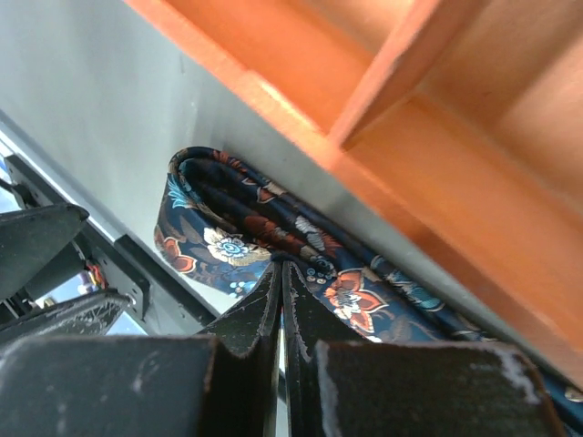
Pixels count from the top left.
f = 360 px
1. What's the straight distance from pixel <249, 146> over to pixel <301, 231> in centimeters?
~4 centimetres
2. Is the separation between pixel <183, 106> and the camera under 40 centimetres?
yes
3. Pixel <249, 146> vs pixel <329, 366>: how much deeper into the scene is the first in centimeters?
~12 centimetres
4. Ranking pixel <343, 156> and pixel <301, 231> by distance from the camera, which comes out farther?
pixel <301, 231>
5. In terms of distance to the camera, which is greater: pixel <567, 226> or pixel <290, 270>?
pixel <290, 270>
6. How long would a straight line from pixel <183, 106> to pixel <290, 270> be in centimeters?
~10 centimetres
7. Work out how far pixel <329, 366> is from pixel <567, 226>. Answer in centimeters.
~8 centimetres
